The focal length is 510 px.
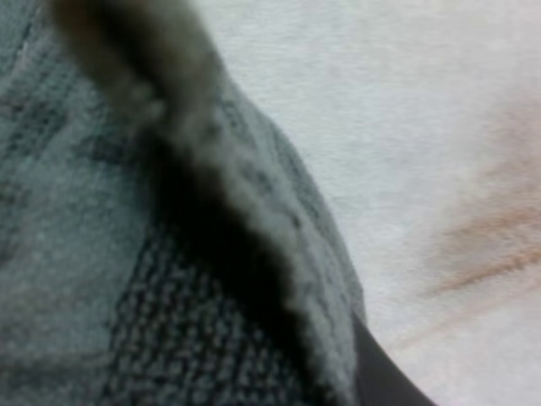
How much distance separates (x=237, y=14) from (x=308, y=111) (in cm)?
6.8

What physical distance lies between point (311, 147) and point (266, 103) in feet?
0.130

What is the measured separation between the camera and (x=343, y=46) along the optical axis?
0.330 m

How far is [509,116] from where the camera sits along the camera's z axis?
1.444 ft

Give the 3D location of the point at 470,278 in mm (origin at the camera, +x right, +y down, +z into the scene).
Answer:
(146, 52, 404)

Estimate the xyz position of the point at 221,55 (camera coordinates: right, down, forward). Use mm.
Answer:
(-33, -85, 279)

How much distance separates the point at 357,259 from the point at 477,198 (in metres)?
0.137

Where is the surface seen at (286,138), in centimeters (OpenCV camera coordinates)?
(0.2, -4.4, 30.3)

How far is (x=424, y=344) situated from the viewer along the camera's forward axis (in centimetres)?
37.0

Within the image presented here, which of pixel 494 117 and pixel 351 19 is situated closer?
pixel 351 19

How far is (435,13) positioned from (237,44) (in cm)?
17.9

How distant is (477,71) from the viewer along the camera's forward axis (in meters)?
0.414

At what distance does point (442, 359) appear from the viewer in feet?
1.253

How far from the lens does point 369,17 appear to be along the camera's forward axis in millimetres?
344

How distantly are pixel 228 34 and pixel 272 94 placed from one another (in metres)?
0.041

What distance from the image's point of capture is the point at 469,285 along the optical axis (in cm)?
40.3

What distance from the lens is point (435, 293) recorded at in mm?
378

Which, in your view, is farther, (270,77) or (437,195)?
(437,195)

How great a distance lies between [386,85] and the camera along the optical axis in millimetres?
353

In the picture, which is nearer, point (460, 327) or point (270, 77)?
point (270, 77)

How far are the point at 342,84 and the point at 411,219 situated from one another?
0.107 m
